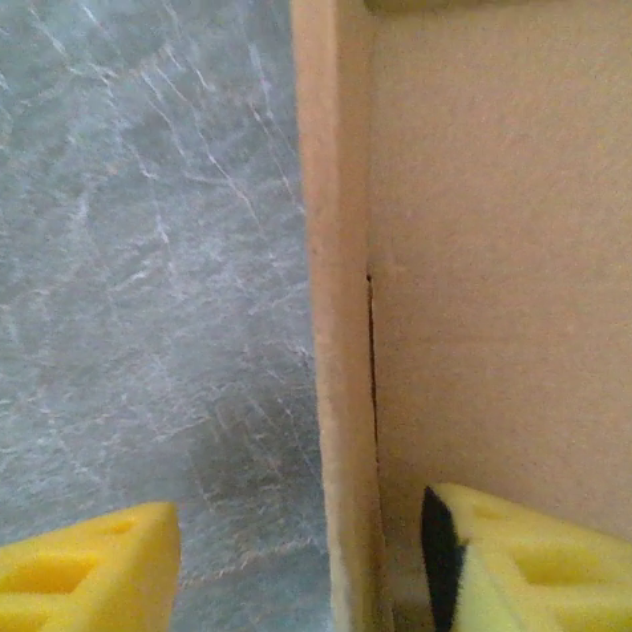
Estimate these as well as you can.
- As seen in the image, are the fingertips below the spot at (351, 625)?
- No
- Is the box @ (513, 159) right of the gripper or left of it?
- Right
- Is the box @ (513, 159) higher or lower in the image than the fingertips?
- Higher
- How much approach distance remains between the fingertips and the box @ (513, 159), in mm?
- 34 mm
